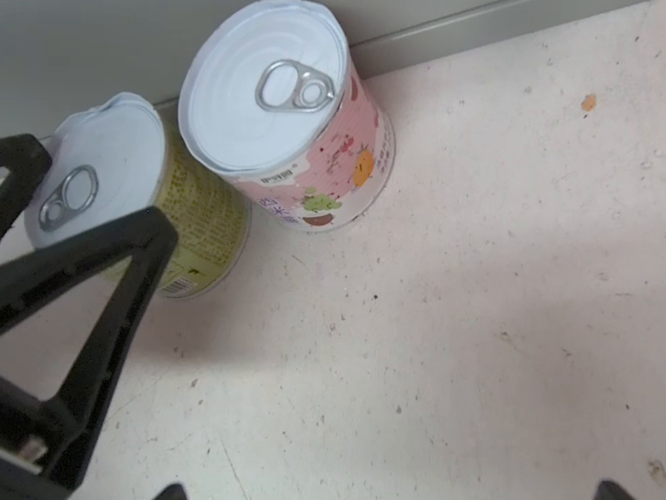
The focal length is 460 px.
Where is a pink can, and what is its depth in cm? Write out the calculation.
Pixel: (283, 123)
Opposite edges: (238, 190), (348, 43)
Size in pixels = √((348 − 238)² + (190 − 43)²) = 184 px
True size ≈ 6.6 cm
Distance = focal length × true size / size in pixels = 460 × 6.6 / 184 = 16.5 cm
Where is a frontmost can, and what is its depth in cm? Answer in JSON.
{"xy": [124, 166], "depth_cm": 19.2}
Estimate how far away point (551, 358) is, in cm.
17.5
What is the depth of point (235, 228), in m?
0.228
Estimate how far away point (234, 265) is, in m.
0.234
